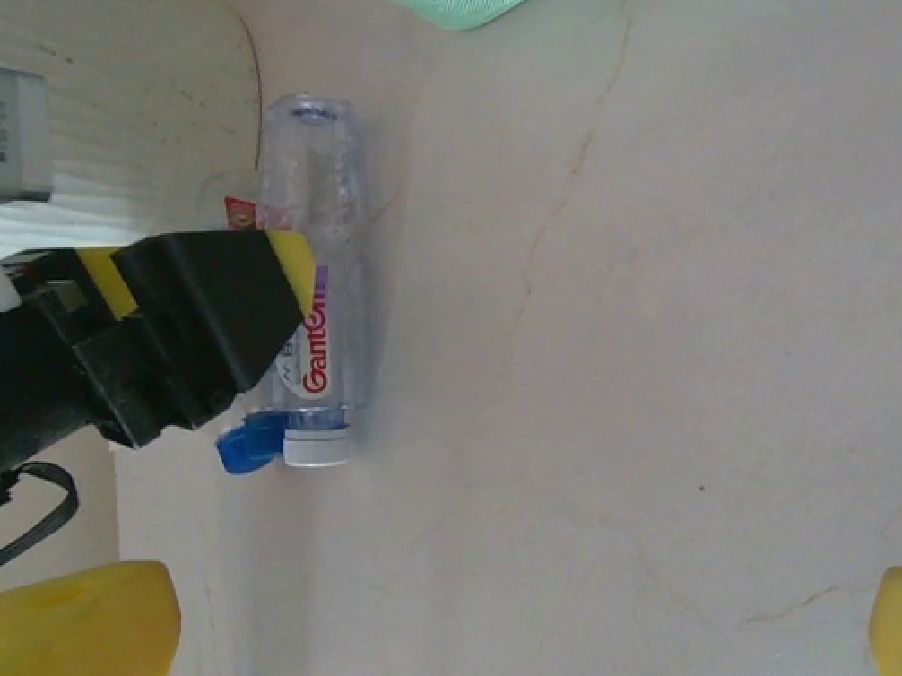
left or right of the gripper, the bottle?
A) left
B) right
A
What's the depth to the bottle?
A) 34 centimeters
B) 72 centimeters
A
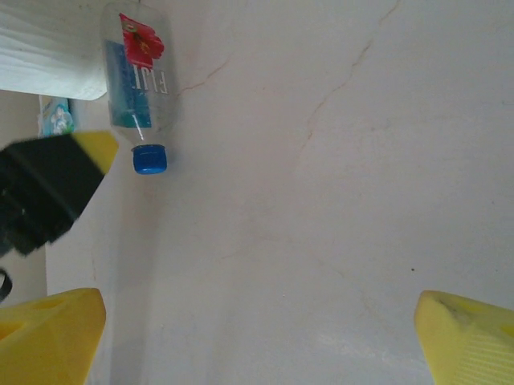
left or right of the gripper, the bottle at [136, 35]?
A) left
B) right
A
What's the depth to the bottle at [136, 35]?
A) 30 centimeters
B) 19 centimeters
A
